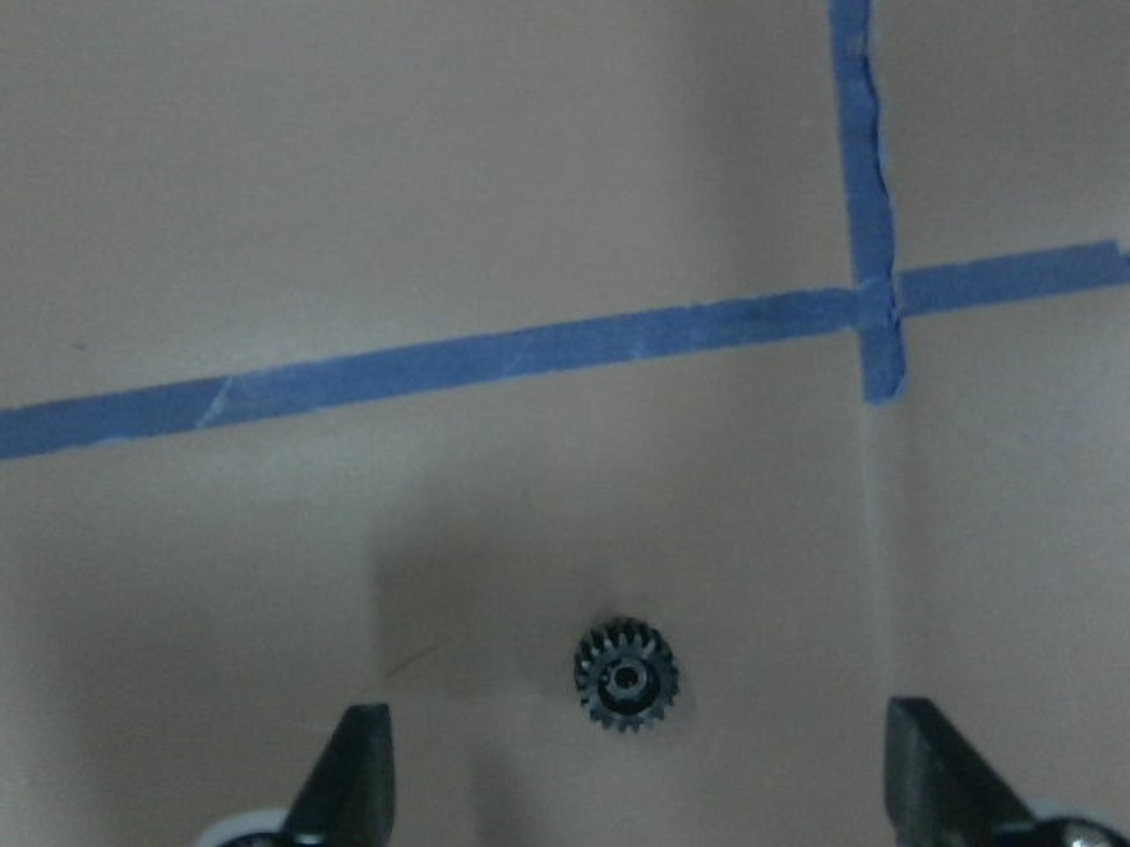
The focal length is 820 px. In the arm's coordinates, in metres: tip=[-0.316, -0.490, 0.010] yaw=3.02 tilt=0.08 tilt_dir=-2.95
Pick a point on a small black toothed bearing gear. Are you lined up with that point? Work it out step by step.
Small black toothed bearing gear: at (625, 671)
Going straight down, the gripper lands at: (621, 684)
Error right in the picture ≈ 0.001 m
Error up in the picture ≈ 0.003 m
Picture right, in the arm's axes = (cos(yaw), sin(yaw)) = (cos(3.02), sin(3.02)) = (-0.993, 0.121)
Picture up, in the arm's axes = (-sin(yaw), cos(yaw)) = (-0.121, -0.993)
Move = error right × picture right + error up × picture up = 0.001 × (-0.993, 0.121) + 0.003 × (-0.121, -0.993) = (-0.001, -0.003) m
Target = tip + move = (-0.316, -0.490) + (-0.001, -0.003) = (-0.317, -0.493) m
Length of the move = √((-0.001)² + (-0.003)²) = 0.003 m
Lined up (within 0.02 m)? 0.003 < 0.02, so yes
